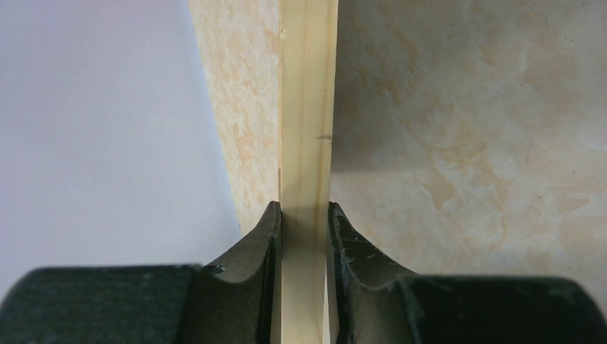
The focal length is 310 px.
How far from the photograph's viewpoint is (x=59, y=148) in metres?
0.502

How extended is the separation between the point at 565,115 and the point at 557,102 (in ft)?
0.034

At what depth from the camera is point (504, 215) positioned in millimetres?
260

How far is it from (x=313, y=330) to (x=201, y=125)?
0.590m

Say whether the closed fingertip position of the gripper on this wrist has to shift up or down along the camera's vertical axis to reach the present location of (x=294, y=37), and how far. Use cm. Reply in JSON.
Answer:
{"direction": "up", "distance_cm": 6.5}

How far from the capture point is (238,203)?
2.109 feet

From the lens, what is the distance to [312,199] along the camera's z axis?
126 mm

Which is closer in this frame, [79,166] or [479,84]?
[479,84]

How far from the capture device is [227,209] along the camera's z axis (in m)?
0.674

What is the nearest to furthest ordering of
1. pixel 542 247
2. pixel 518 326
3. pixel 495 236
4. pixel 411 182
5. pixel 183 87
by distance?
pixel 518 326 < pixel 542 247 < pixel 495 236 < pixel 411 182 < pixel 183 87

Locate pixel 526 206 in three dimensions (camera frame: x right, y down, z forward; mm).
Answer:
(175, 27, 246)

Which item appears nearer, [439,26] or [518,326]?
[518,326]

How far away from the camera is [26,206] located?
1.545 ft

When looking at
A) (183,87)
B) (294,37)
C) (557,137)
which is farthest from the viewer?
(183,87)

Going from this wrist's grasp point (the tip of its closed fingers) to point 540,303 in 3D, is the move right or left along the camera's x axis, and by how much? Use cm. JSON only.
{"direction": "right", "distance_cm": 2.4}

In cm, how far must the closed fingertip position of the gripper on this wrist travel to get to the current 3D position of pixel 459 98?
19.6

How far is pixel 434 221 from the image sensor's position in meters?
0.311

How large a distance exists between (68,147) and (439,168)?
1.870 feet

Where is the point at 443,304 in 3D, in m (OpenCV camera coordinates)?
(0.015, 0.015, 0.035)

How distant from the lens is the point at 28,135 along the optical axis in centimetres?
48.0

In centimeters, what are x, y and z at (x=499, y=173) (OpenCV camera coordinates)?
(15.9, 0.1, 25.7)

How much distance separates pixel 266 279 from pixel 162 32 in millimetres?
689

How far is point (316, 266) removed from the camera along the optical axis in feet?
0.434

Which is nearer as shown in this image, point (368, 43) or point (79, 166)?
point (368, 43)

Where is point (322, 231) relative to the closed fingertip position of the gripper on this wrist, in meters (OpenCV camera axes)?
(0.006, 0.005, -0.019)

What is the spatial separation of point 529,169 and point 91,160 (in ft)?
2.034

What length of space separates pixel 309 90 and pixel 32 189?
1.862 feet
